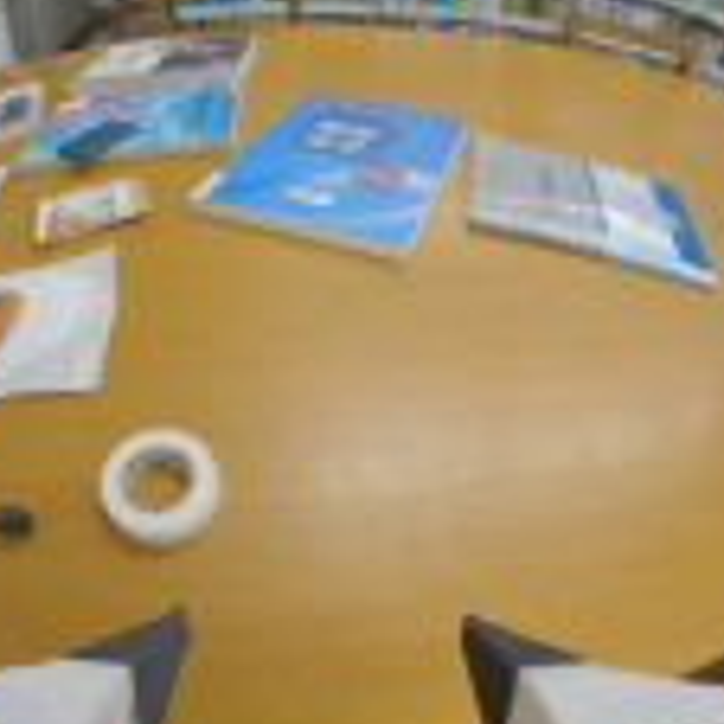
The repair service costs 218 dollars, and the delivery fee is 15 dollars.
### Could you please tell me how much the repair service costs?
The repair service costs 218 dollars.

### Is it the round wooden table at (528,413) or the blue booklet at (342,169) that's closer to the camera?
The round wooden table

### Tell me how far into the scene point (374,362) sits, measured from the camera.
Approx. 37.1 cm

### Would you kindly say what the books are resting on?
On a wooden table.

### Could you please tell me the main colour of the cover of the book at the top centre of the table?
The cover of that book is mainly blue.

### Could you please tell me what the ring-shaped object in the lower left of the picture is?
It is a roll of tape.

